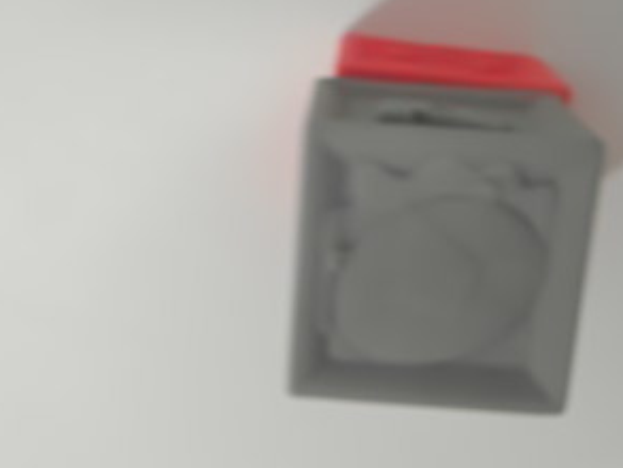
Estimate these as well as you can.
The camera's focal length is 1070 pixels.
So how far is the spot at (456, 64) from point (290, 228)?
Estimated: 68 mm.
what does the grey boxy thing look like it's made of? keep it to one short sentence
it looks like it's made of plastic.
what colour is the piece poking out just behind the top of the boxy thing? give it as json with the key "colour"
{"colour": "red"}
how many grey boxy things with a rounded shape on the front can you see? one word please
one
